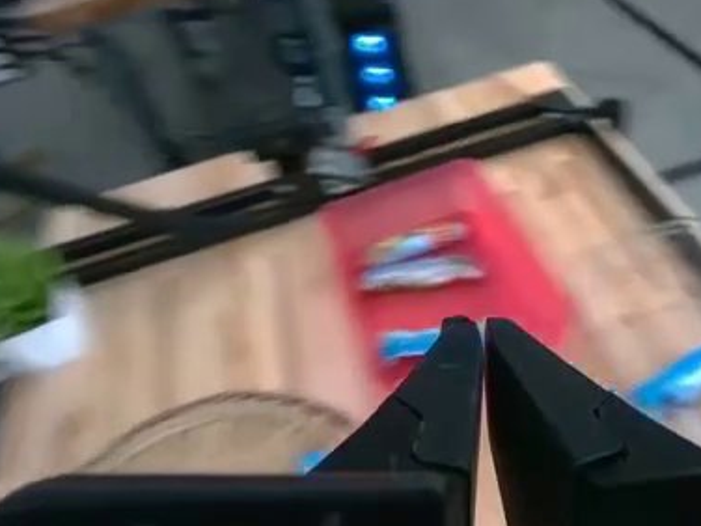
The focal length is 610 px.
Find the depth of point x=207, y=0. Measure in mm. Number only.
1541
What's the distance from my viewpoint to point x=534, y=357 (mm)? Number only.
86
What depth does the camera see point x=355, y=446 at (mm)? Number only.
65
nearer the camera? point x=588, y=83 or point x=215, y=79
point x=588, y=83
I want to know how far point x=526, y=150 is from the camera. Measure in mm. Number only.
764
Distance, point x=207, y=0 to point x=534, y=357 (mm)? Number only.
1643
